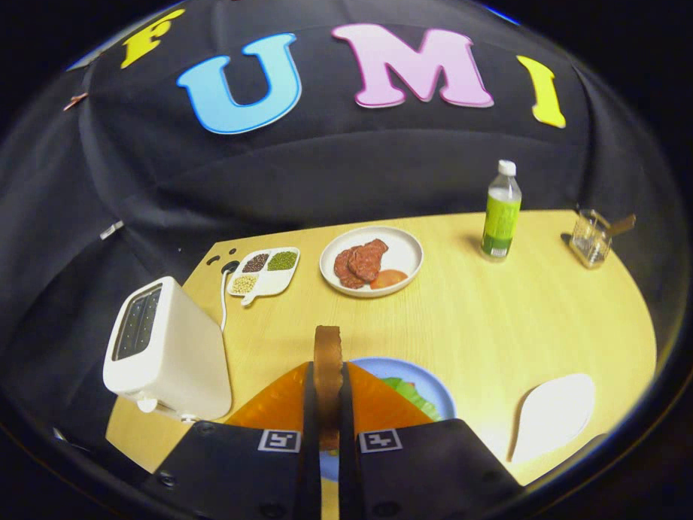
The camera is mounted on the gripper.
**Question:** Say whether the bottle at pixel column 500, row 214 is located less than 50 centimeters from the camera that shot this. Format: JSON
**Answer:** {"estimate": true}

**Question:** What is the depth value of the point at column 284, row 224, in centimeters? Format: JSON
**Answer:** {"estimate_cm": 69.7}

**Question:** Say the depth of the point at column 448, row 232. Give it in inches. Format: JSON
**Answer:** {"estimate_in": 21.2}

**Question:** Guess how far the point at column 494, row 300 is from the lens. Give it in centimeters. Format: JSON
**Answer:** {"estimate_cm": 35.9}

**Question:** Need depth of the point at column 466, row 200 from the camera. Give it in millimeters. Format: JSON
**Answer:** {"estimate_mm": 609}

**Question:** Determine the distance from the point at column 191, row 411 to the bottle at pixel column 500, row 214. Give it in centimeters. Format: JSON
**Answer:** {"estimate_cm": 56.7}

